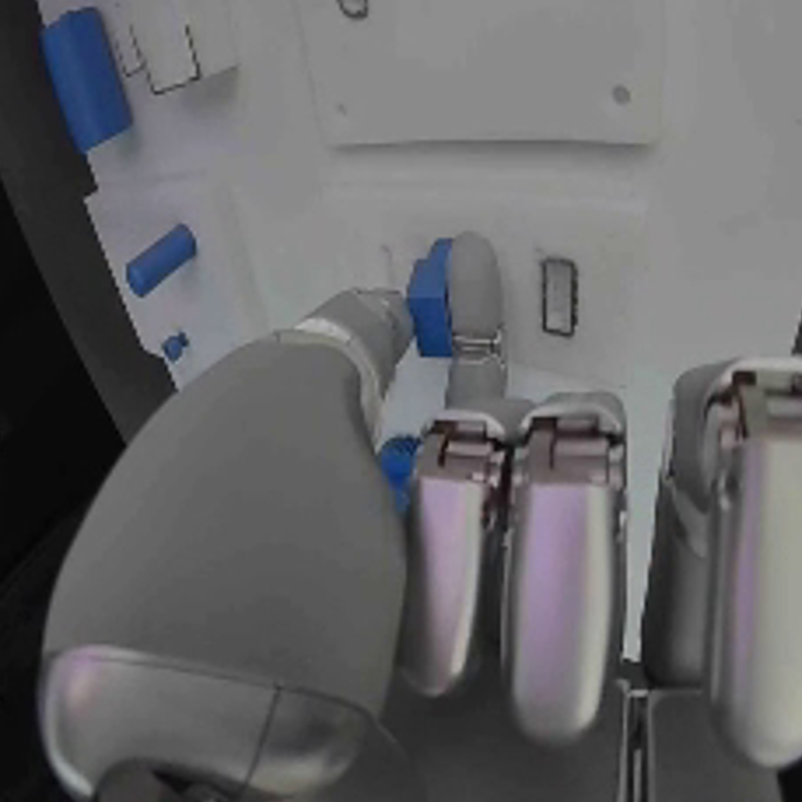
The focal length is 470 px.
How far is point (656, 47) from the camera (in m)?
0.096
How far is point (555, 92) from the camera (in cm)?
11.5
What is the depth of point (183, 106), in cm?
20.6
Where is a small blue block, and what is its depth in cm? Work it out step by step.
Position in the image: (78, 54)
Edges: (64, 14), (105, 137)
Apparent span = √((105 - 64)² + (137 - 14)²) = 130 px
Real span ≈ 5.8 cm
Distance from the camera = focal length × real span / apparent span = 470 × 5.8 / 130 = 21.0 cm
